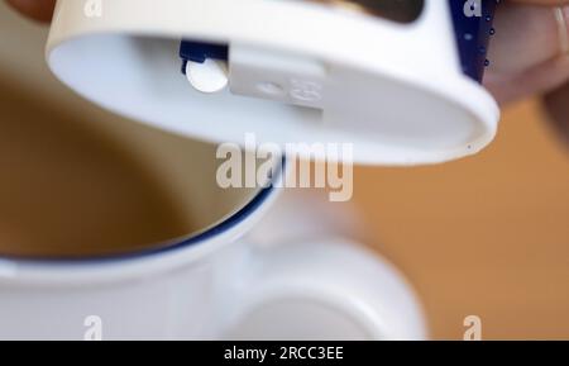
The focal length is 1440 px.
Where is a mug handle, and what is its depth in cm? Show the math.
Position in the image: (320, 295)
Edge pixels: (232, 293), (416, 300)
Apparent size = √((416 - 232)² + (300 - 293)²) = 184 px
Real size ≈ 2.9 cm
Distance = focal length × real size / apparent size = 1440 × 2.9 / 184 = 22.7 cm
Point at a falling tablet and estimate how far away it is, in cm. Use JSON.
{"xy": [208, 75], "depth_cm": 17.8}
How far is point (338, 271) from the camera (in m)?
0.221
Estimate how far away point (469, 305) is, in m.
0.293
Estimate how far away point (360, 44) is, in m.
0.158
